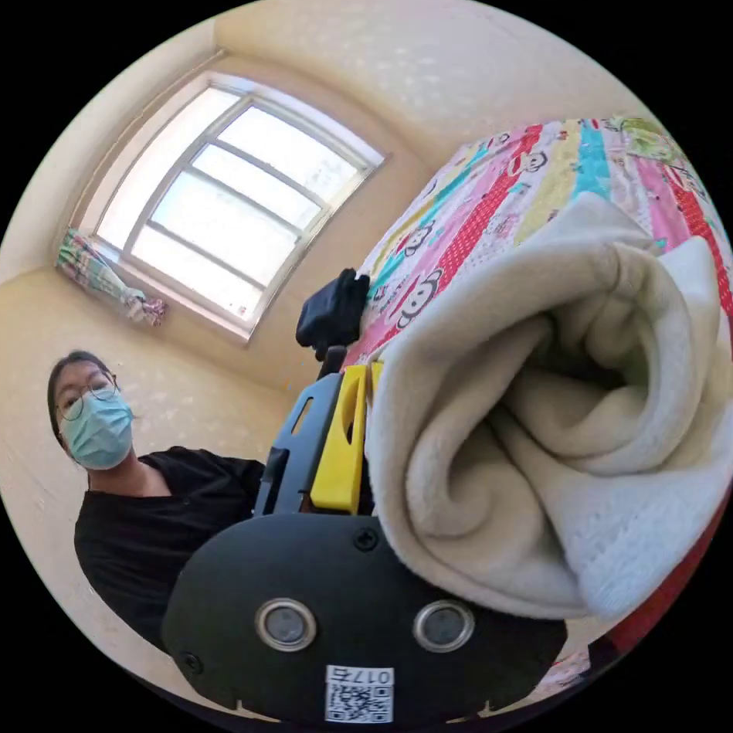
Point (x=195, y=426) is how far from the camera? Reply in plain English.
Along the camera's viewing axis, point (x=195, y=426) is 1318 mm out.
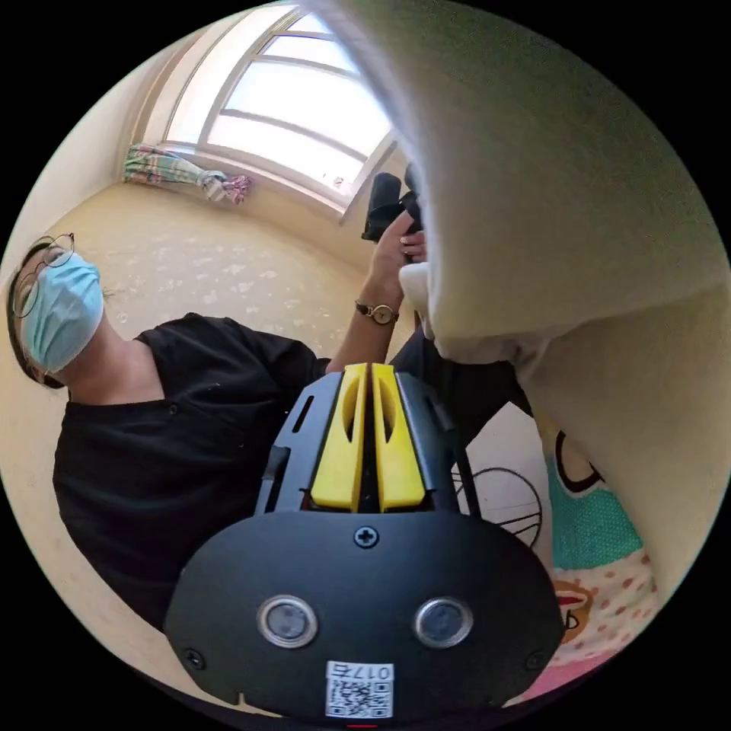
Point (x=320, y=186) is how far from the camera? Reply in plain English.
Along the camera's viewing axis, point (x=320, y=186) is 1554 mm out.
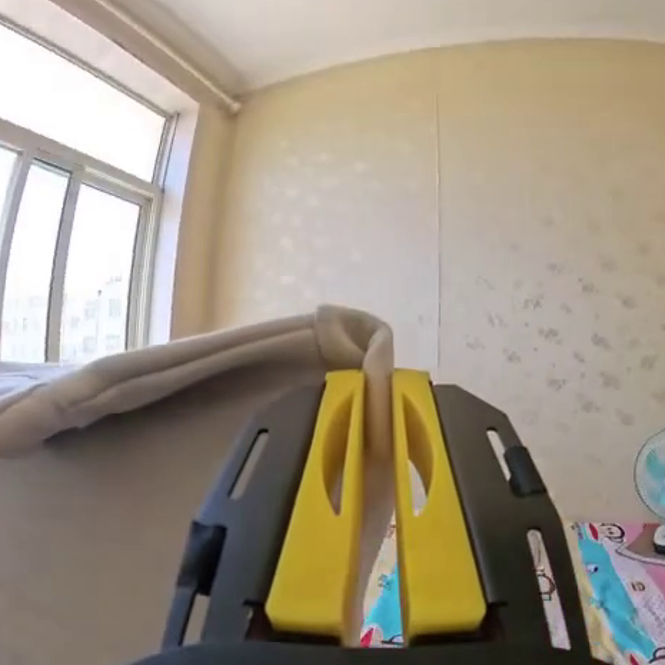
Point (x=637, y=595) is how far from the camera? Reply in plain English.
Along the camera's viewing axis, point (x=637, y=595) is 1164 mm out.
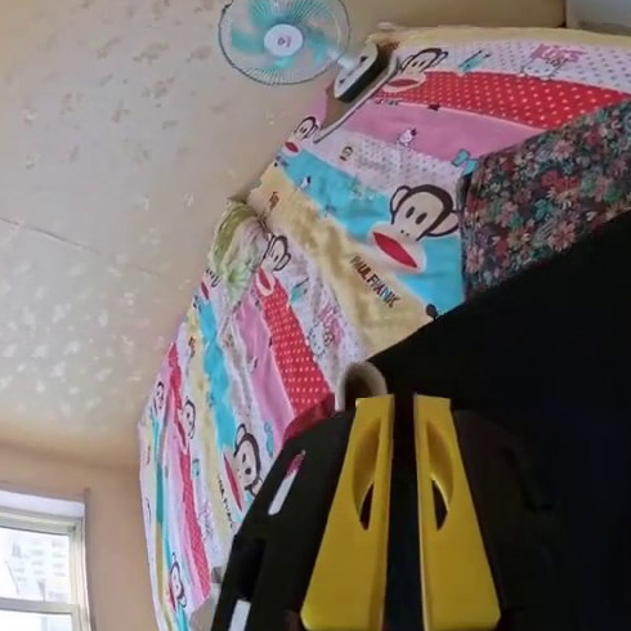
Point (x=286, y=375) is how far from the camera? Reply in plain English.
Along the camera's viewing axis, point (x=286, y=375) is 1114 mm out.
